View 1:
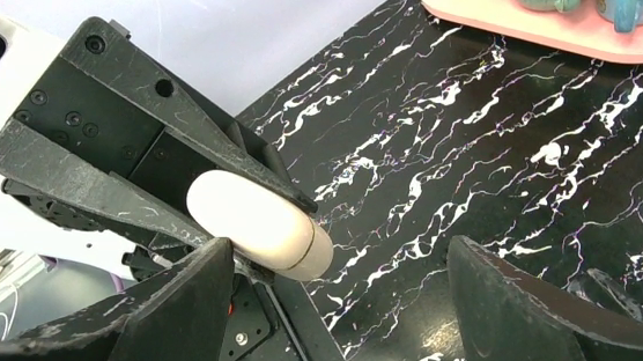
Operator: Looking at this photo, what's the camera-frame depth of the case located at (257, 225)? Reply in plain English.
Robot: Roughly 149 mm.
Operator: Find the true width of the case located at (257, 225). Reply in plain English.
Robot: 23 mm or so.
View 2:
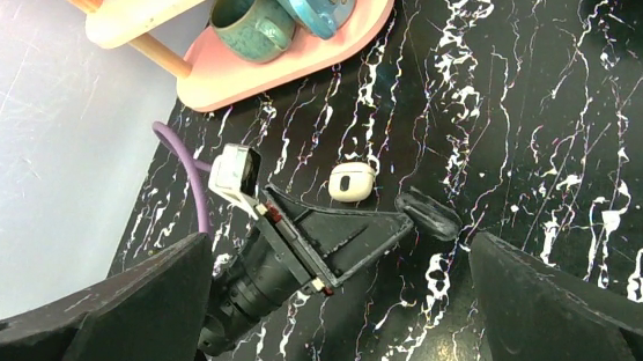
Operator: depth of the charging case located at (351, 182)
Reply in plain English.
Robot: It's roughly 507 mm from the lens.
